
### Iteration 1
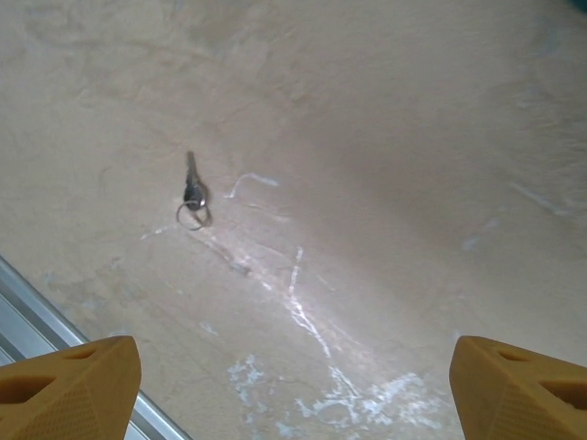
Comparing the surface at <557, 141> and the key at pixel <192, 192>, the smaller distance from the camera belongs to the surface at <557, 141>.
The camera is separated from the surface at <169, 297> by 0.21 metres.
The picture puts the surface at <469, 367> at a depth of 0.09 metres.

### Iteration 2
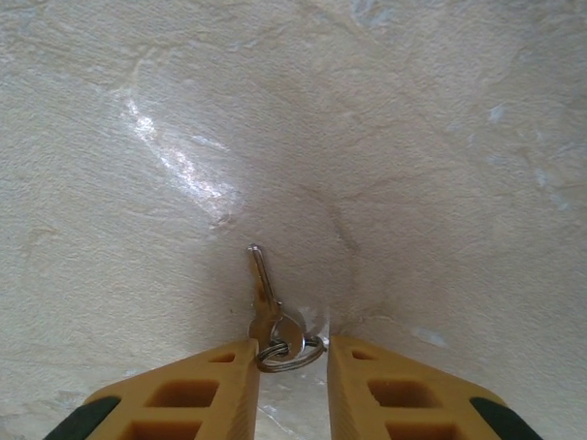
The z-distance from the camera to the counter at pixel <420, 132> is 0.07 metres.
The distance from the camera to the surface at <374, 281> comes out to 0.09 metres.
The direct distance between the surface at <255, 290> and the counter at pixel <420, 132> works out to 0.05 metres.
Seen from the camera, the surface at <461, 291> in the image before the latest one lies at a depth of 0.17 metres.
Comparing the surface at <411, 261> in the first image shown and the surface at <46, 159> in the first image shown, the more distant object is the surface at <46, 159> in the first image shown.
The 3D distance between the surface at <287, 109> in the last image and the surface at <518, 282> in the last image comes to 0.06 metres.
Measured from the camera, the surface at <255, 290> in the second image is 0.09 metres away.
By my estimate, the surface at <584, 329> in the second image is 0.08 metres from the camera.
